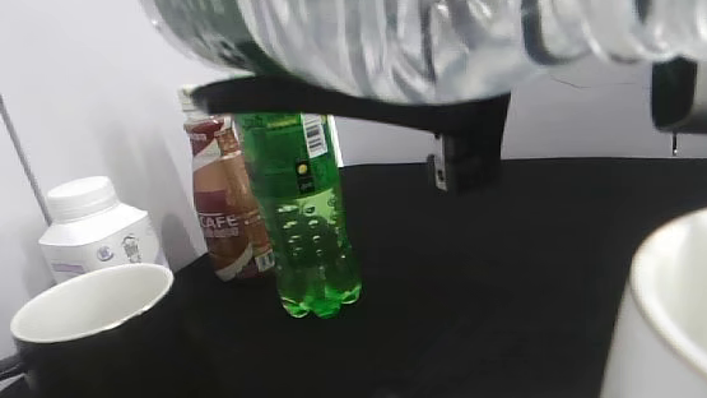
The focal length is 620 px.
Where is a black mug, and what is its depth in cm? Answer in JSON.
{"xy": [94, 350], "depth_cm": 27.3}
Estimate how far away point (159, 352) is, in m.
0.291
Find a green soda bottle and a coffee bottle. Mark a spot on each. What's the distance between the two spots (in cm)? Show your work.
Green soda bottle: pixel (301, 209), depth ≈ 37.4 cm
Coffee bottle: pixel (222, 204), depth ≈ 45.1 cm
Difference in the image plane ≈ 7.1 cm
Depth difference = 45.1 − 37.4 = 7.7 cm
Straight-line distance = √(difference in the image plane² + depth difference²) = √(7.1² + 7.7²) = 10.5 cm
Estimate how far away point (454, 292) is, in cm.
41.3
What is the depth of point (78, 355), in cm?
27.2
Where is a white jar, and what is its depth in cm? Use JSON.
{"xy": [89, 227], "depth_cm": 36.5}
